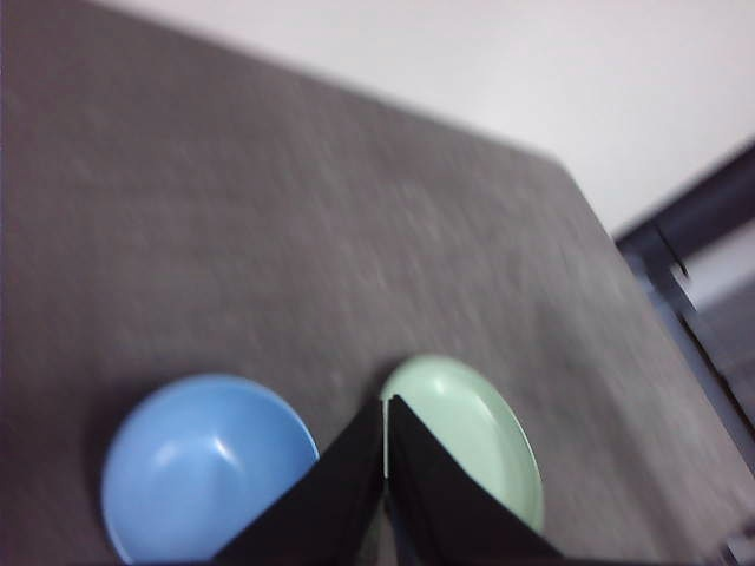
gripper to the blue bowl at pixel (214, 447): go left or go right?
Going by the photo, left.
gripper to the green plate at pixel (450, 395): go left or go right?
Going by the photo, right.
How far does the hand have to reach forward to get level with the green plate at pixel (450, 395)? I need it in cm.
It's 37.7 cm.
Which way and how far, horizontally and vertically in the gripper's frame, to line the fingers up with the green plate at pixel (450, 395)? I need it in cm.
The gripper should go 6.5 cm right and 23.4 cm down.
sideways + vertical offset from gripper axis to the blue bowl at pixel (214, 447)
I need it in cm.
To line the gripper up with the blue bowl at pixel (214, 447) in its own frame, it should move 12.5 cm left and 17.5 cm down.
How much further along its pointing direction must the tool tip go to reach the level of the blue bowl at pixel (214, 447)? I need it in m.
0.216 m forward.
